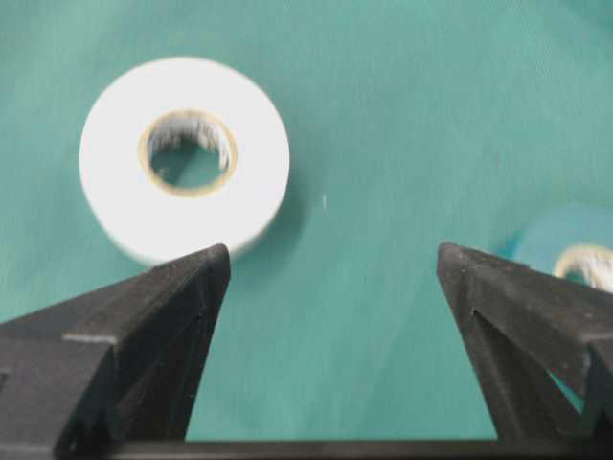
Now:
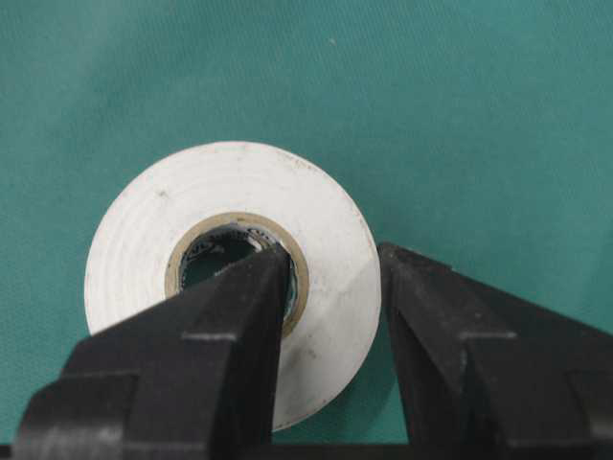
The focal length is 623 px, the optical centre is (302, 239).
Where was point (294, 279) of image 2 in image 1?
moved
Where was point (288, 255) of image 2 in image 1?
moved
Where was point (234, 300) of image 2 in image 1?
on the gripper
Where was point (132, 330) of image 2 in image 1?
on the gripper
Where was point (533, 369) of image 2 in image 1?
on the gripper
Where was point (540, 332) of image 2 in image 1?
on the gripper
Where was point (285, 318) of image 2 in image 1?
moved
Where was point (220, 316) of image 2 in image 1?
on the gripper
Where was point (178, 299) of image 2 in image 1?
on the gripper
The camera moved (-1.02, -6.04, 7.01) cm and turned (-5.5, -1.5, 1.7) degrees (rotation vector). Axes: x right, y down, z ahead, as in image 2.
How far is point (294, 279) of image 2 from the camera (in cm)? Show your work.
Match in image 1: it moved, so can't triangulate
Depth by eye ≈ 14.9 cm
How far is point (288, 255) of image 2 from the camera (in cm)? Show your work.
Match in image 1: it moved, so can't triangulate
Depth by eye ≈ 14.7 cm
